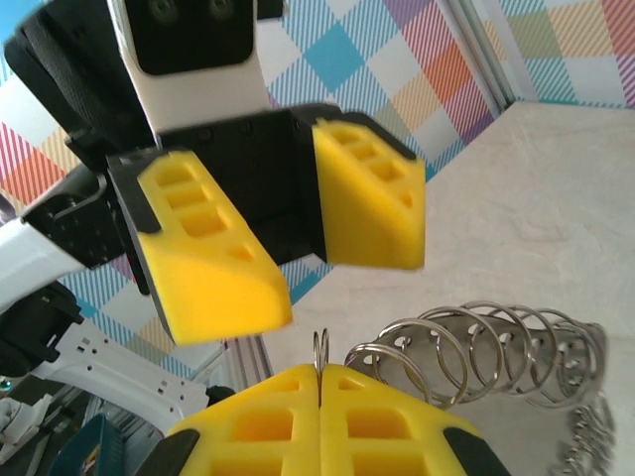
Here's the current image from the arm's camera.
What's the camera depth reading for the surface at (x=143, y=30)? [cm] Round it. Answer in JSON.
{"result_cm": 13}
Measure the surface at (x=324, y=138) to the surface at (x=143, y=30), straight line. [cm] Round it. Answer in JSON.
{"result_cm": 7}
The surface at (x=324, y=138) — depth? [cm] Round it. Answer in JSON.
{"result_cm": 14}
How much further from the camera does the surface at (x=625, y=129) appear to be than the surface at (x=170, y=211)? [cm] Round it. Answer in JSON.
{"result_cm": 46}
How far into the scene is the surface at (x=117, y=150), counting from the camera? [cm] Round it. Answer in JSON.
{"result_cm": 21}
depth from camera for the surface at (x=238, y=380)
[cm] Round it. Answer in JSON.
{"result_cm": 75}
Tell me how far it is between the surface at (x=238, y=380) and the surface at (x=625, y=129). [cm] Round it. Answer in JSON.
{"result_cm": 76}
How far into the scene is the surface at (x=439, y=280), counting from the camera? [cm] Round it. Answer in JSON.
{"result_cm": 60}
